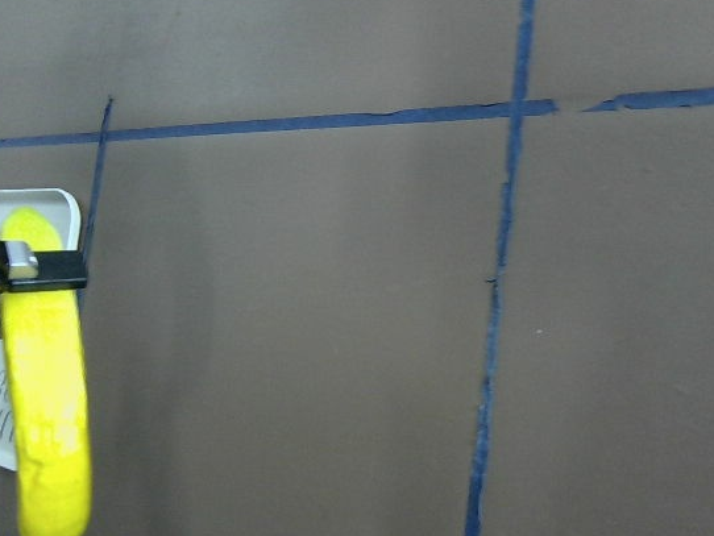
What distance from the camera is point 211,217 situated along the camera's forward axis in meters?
0.511

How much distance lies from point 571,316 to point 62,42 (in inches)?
22.86

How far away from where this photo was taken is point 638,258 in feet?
1.124

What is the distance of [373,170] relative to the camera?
43.8 cm

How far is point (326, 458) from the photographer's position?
430 mm

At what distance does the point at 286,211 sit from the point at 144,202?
159 millimetres

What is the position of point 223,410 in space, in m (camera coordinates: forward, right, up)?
(0.481, -0.104, -0.111)

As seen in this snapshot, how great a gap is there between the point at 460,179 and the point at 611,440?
186mm

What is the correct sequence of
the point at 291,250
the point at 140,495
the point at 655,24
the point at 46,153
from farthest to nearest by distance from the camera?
the point at 46,153 → the point at 140,495 → the point at 291,250 → the point at 655,24

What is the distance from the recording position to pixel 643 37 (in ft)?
1.166

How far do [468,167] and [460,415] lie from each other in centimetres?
16.2

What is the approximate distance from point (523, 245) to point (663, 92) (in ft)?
0.388

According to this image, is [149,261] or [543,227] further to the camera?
[149,261]

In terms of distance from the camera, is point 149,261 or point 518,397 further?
point 149,261

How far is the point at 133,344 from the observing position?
540 mm

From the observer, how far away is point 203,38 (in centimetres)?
54.1

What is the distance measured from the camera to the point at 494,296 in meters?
0.382

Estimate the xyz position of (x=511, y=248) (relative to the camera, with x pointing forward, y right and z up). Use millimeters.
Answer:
(380, 98, 12)

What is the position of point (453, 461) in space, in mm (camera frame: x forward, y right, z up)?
(383, 61, -123)

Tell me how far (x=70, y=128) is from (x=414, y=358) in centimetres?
43.7

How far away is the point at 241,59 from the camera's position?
1.688ft

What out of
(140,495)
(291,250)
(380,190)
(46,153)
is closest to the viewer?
(380,190)

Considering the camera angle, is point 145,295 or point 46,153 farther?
point 46,153
